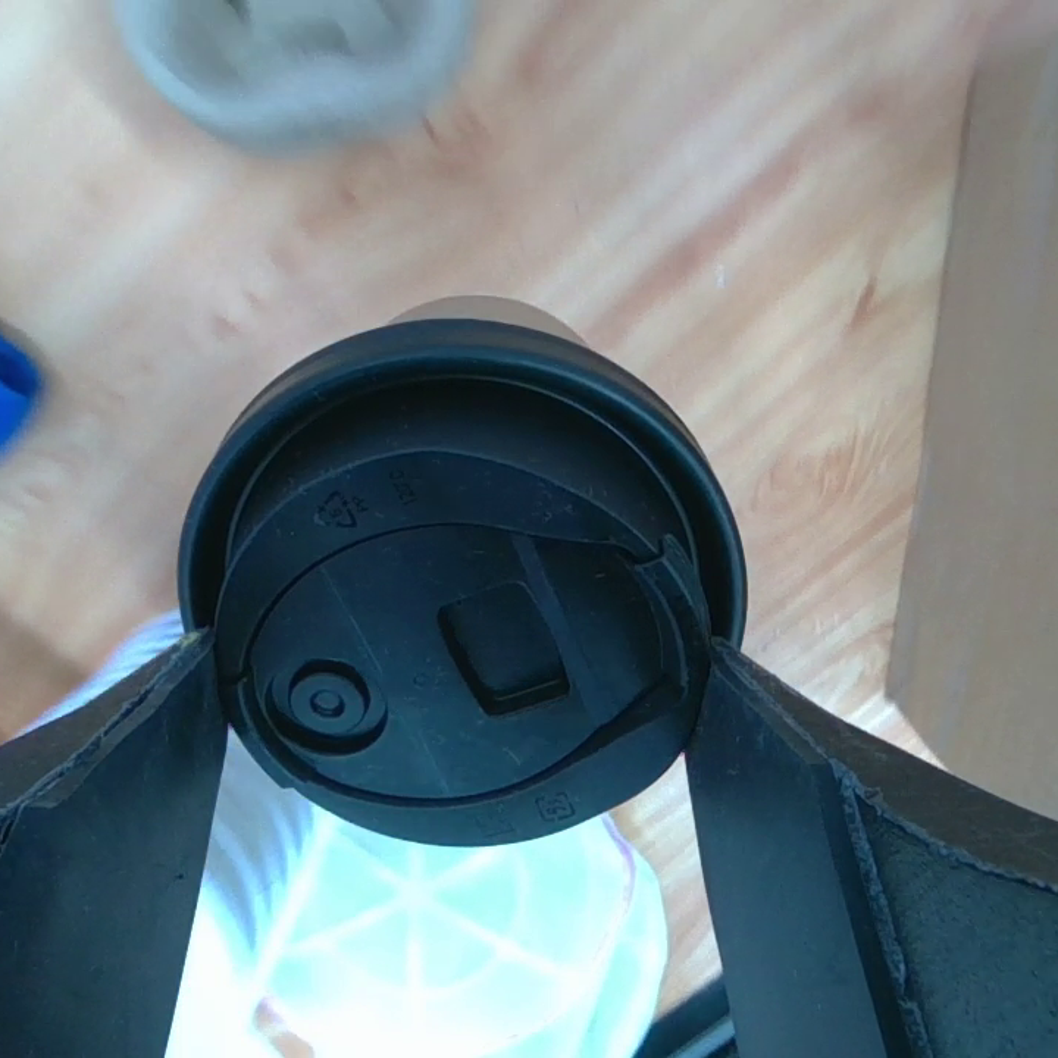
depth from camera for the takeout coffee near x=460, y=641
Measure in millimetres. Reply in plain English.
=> From the lens, the takeout coffee near x=460, y=641 is about 130 mm away.
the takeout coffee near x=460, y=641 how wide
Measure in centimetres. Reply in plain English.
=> Side to side, the width of the takeout coffee near x=460, y=641 is about 7.6 cm.
